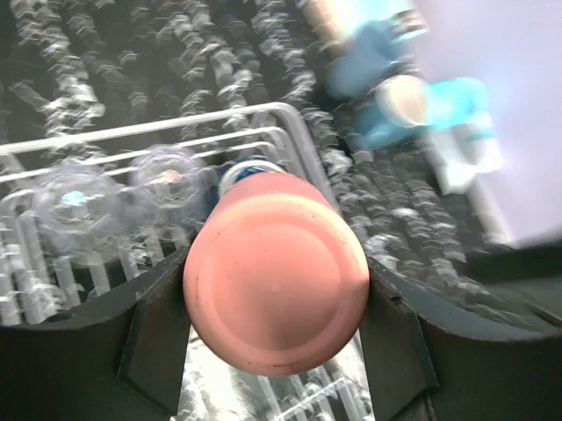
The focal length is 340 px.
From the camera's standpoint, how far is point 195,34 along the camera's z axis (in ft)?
1.661

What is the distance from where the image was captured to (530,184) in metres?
0.625

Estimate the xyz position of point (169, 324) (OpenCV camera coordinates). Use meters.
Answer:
(-0.033, 0.033, 0.101)

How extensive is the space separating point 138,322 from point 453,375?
6.7cm

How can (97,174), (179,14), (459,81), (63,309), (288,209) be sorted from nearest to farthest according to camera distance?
(288,209), (97,174), (63,309), (179,14), (459,81)

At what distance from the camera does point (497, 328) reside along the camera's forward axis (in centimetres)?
6.9

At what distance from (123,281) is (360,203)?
0.338 m

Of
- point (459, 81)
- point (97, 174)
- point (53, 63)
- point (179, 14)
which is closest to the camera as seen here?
point (97, 174)

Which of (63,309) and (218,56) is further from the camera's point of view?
(218,56)

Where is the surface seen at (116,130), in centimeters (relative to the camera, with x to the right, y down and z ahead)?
(-20.6, -10.3, 42.1)

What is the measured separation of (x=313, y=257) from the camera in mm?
106

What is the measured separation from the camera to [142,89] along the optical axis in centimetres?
45.1

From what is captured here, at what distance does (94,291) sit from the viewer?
363 mm

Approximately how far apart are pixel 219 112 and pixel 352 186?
0.734ft

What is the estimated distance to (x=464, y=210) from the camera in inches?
23.27

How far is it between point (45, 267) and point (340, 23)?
1.884 ft

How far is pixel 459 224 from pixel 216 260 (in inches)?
22.46

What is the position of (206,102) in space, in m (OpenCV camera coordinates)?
(-0.106, -0.157, 0.479)

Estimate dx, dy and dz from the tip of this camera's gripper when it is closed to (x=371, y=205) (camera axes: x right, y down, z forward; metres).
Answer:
(0.139, -0.032, 0.375)

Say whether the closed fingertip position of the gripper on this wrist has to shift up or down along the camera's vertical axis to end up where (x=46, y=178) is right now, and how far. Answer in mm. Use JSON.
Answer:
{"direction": "up", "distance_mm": 49}

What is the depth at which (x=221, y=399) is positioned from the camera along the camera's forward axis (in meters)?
0.375

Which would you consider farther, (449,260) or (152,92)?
(449,260)

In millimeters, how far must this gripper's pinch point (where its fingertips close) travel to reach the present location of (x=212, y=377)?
291

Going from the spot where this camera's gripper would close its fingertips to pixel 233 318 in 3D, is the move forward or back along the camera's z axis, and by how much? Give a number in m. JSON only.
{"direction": "back", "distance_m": 0.042}

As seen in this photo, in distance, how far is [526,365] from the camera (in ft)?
0.158

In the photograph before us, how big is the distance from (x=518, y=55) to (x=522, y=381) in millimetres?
713

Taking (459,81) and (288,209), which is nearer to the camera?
(288,209)
